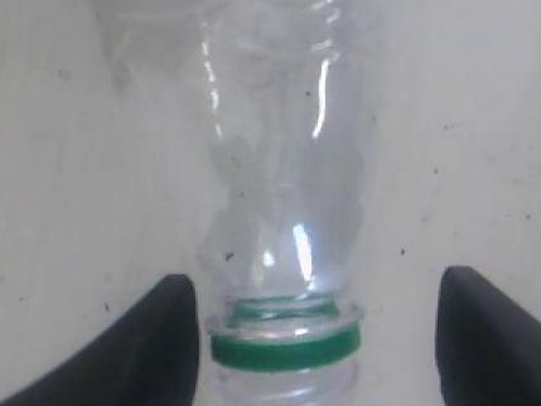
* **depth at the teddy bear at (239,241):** Not in frame
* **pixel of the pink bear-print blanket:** Pink bear-print blanket not visible
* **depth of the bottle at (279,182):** 16.3 centimeters
